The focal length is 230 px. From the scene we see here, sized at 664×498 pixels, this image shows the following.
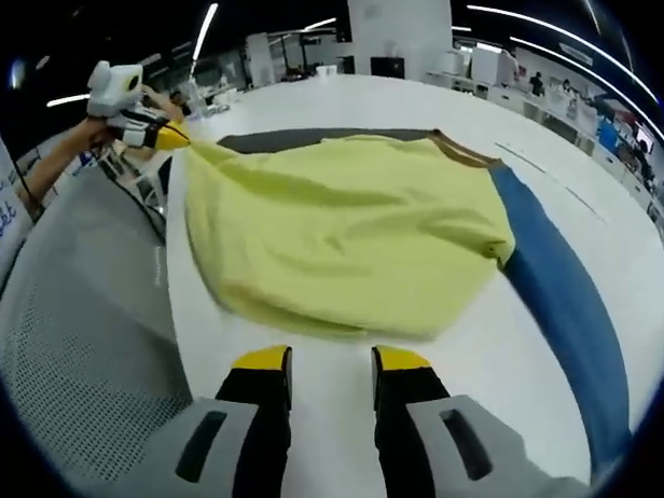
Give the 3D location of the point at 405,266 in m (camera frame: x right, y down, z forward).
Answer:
(0.057, 0.014, 0.170)

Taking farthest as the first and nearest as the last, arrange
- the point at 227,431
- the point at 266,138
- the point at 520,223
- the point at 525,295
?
1. the point at 266,138
2. the point at 520,223
3. the point at 525,295
4. the point at 227,431

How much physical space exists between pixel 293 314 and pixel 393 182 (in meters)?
0.170

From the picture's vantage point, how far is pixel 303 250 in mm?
190

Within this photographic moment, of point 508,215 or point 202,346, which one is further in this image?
point 508,215

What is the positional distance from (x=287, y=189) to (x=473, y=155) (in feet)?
0.928

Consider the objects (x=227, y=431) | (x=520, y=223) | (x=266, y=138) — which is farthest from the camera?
(x=266, y=138)

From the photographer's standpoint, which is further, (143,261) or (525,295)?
(143,261)

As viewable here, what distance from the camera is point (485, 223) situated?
0.578ft

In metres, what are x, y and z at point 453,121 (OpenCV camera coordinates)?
(0.284, -0.300, 0.420)

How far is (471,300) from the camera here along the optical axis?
14.3 centimetres

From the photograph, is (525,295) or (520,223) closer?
(525,295)

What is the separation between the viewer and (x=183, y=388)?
4.84 inches

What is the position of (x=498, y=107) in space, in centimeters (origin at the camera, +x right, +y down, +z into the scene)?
(66.2, -56.5, 59.3)

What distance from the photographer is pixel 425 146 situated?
29.8cm

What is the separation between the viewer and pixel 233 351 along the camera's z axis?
14.1cm

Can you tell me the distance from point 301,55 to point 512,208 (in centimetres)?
608.0

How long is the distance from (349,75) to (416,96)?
0.791 m

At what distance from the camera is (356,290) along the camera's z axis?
0.515 feet

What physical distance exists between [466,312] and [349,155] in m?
0.220

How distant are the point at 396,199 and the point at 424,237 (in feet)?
0.164

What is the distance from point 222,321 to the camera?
15.8cm

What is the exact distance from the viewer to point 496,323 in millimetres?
129
